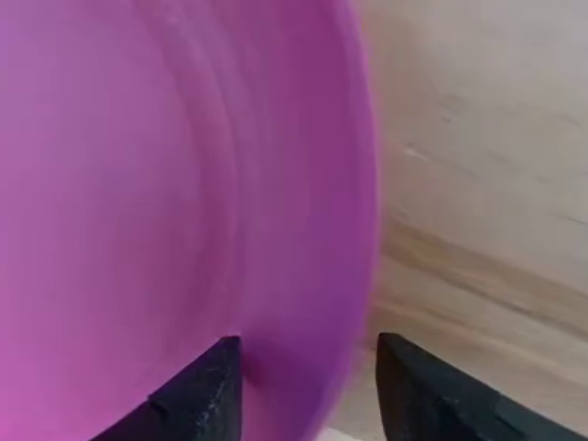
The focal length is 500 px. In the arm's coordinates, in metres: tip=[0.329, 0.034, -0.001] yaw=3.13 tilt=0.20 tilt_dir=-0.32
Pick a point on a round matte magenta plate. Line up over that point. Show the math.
Round matte magenta plate: at (71, 188)
Going straight down, the gripper lands at: (314, 343)
Offset right in the picture ≈ -0.056 m
Offset up in the picture ≈ 0.034 m
Picture right, in the arm's axes = (cos(yaw), sin(yaw)) = (cos(3.13), sin(3.13)) = (-1.000, 0.012)
Picture up, in the arm's axes = (-sin(yaw), cos(yaw)) = (-0.012, -1.000)
Move = offset right × picture right + offset up × picture up = -0.056 × (-1.000, 0.012) + 0.034 × (-0.012, -1.000) = (0.056, -0.035) m
Target = tip + move = (0.329, 0.034) + (0.056, -0.035) = (0.385, -0.001) m
Length of the move = √(0.056² + (-0.035)²) = 0.066 m
Lined up already (within 0.02 m)? 0.066 ≥ 0.02, so no
